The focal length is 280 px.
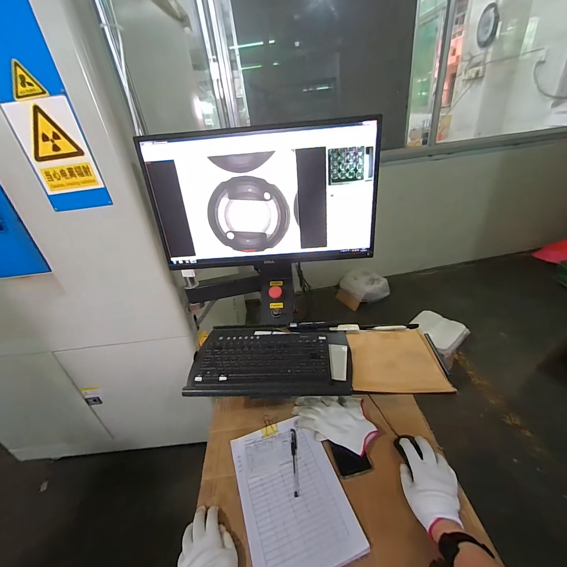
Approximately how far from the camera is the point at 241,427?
0.755m

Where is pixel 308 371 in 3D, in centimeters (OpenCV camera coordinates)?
(5.8, 20.2, 63.5)

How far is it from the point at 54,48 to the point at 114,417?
1260 mm

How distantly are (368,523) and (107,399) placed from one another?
108.7cm

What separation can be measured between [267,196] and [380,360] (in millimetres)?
480

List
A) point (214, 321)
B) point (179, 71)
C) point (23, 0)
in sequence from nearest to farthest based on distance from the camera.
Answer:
point (23, 0), point (179, 71), point (214, 321)

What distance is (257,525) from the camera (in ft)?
1.824

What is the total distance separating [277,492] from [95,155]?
2.917 feet

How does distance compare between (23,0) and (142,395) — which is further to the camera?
(142,395)

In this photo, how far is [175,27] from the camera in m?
1.173

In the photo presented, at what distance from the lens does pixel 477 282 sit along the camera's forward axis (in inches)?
82.81

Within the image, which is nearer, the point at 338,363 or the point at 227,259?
the point at 338,363

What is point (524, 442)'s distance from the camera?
1.249m

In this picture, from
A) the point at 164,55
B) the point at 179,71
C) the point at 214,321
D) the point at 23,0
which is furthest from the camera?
the point at 214,321

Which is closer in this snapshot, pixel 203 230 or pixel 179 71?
pixel 203 230

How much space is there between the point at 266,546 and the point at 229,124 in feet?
6.283

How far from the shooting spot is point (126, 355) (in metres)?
1.181

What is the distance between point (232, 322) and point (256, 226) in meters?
1.096

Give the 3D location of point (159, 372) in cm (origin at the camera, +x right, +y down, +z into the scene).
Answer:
(-57.4, 41.5, 128.8)

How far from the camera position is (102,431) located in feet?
3.994

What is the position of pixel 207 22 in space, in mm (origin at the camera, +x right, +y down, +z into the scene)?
(-405, -1395, 1484)

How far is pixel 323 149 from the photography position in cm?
62.5

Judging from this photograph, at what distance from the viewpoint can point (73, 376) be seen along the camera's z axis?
1.027 metres
